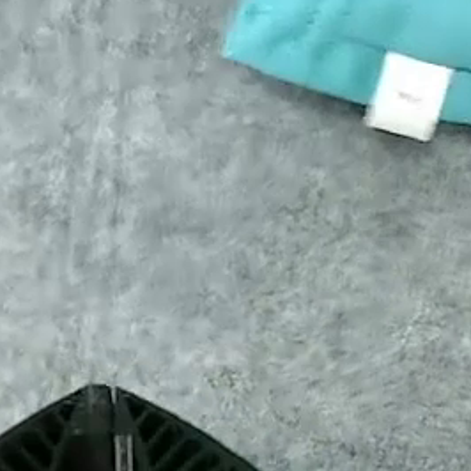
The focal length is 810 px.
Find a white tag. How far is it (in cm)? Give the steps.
Position in the image: (408, 98)
Edge pixels: (396, 134), (419, 61)
Apparent span = sqrt((419 - 396)^2 + (134 - 61)^2) = 77 px
Actual span: about 1.6 cm
Distance from the camera = focal length * actual span / apparent span = 810 * 1.6 / 77 = 16.8 cm
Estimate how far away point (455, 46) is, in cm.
17.8
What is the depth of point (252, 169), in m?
0.195
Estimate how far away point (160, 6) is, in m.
0.183
